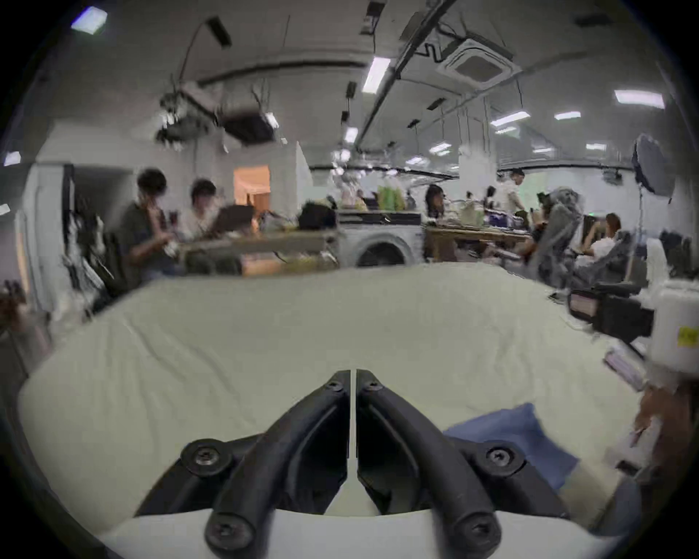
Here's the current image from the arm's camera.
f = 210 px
How far does point (345, 162) lie from the point of view of this shot? [m] Reply in plain English.
Answer:
The z-distance from the camera to point (345, 162) is 7.13 m.
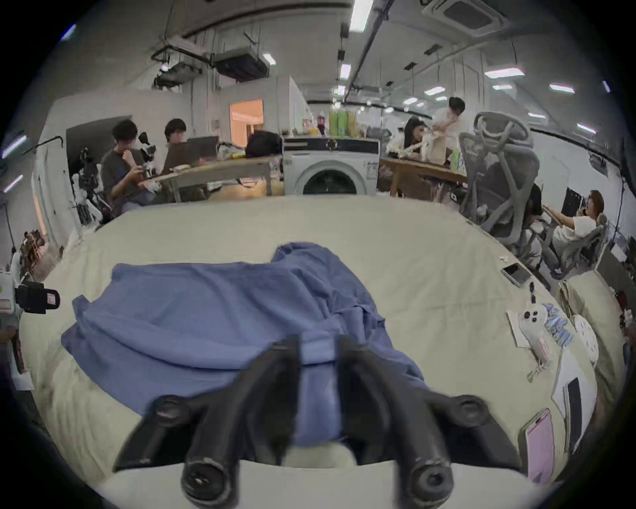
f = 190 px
How far does point (430, 253) lie from the point of view of this shot? [m] Reply in plain English.
Answer:
The z-distance from the camera to point (430, 253) is 0.41 m.
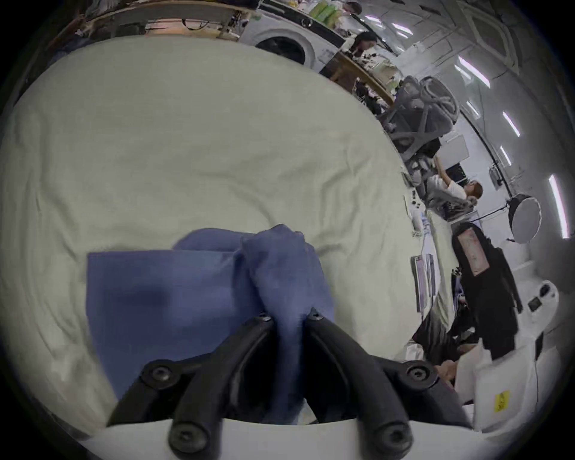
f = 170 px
How far does point (266, 189) lie from the point of view of this shot? [m] Reply in plain English.
Answer:
The z-distance from the camera to point (266, 189) is 0.21 m.
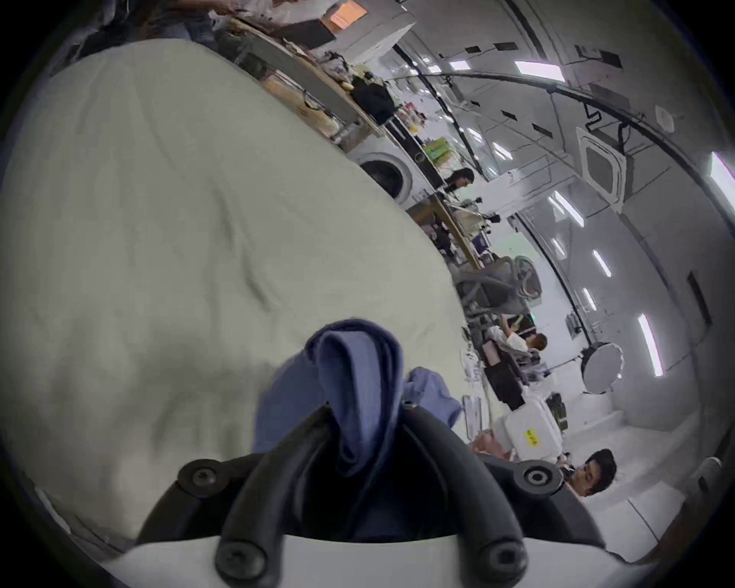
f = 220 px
How far does point (466, 132) lie from the point of view of this shot? [m] Reply in plain English.
Answer:
The z-distance from the camera to point (466, 132) is 6.18 m.
